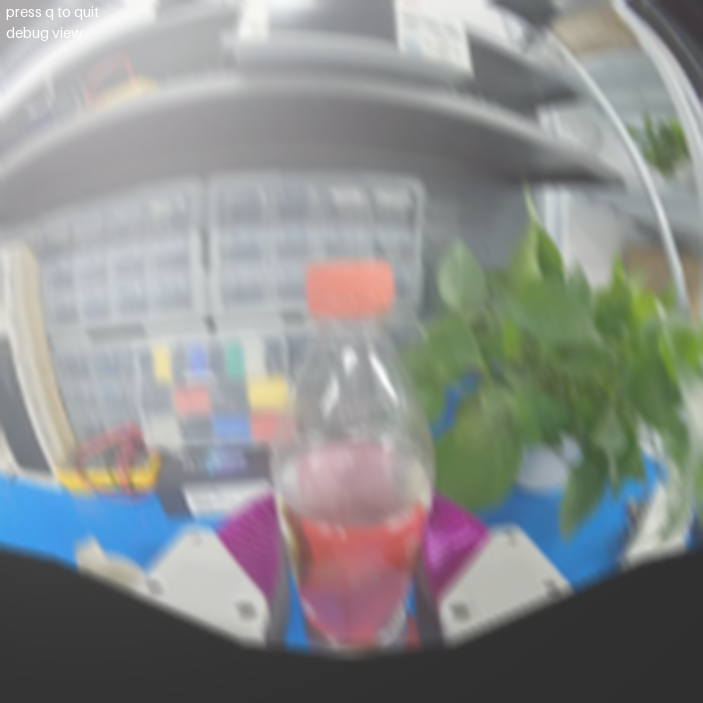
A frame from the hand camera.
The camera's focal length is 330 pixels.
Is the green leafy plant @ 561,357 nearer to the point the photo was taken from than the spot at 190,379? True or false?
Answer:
True.
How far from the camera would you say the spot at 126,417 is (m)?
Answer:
0.397 metres.
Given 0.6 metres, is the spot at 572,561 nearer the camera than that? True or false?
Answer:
True.
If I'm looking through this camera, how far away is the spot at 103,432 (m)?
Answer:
0.392 metres.
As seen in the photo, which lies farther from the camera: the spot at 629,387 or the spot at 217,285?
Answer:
The spot at 217,285.
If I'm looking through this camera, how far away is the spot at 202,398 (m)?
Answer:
0.360 metres.
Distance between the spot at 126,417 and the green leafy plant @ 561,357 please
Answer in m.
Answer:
0.557 metres.
